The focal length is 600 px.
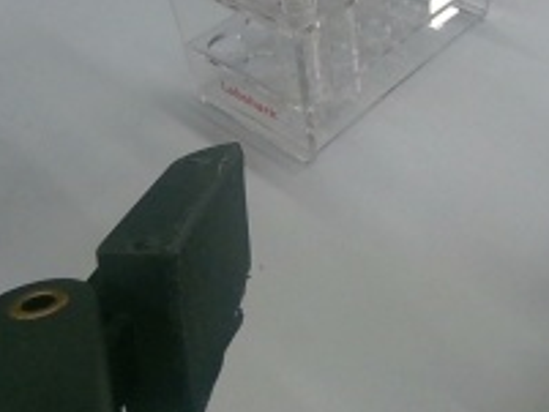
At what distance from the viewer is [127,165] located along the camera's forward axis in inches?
11.39

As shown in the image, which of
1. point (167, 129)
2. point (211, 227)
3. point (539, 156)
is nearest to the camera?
point (211, 227)

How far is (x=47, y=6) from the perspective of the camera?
39.0cm

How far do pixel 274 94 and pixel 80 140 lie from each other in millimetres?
105

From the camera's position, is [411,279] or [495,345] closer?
[495,345]

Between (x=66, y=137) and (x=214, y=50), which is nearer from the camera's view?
(x=214, y=50)

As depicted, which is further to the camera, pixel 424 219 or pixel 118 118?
pixel 118 118

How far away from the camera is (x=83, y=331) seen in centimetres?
6.8

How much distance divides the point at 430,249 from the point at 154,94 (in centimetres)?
17.0

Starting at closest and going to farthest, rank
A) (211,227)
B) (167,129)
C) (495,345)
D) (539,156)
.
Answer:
1. (211,227)
2. (495,345)
3. (539,156)
4. (167,129)

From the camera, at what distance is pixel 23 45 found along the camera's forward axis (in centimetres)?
36.5

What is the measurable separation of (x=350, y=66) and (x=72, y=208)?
0.449ft

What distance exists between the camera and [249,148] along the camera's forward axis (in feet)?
0.940

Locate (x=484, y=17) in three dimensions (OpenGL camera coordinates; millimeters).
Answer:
(123, 111, -330)

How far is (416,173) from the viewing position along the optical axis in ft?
0.861

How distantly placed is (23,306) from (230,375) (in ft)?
0.483

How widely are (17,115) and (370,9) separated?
18.5 cm

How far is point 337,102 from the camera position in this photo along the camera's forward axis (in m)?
0.268

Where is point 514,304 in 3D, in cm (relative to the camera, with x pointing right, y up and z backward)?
(9.0, -3.7, -21.3)

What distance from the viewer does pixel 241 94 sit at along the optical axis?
280 millimetres

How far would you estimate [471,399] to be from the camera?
0.193 meters

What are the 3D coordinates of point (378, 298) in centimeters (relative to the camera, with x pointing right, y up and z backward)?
(4.0, -3.5, -22.4)

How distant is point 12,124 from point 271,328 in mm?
182
